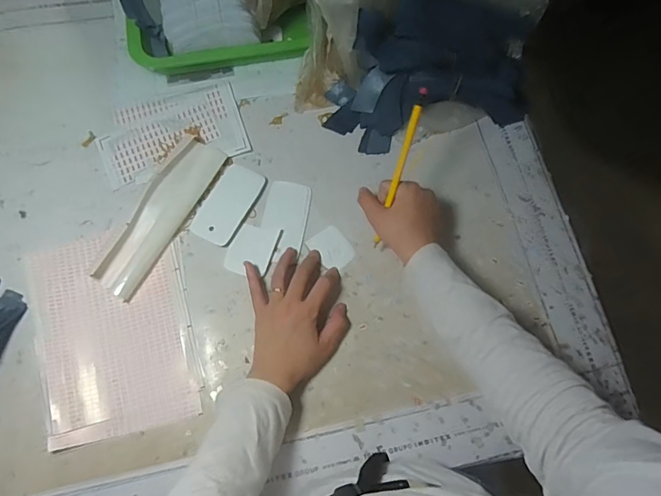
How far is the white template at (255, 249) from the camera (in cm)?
52.8
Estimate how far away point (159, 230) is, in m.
0.520
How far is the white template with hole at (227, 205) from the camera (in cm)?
54.1
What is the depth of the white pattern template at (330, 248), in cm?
53.7
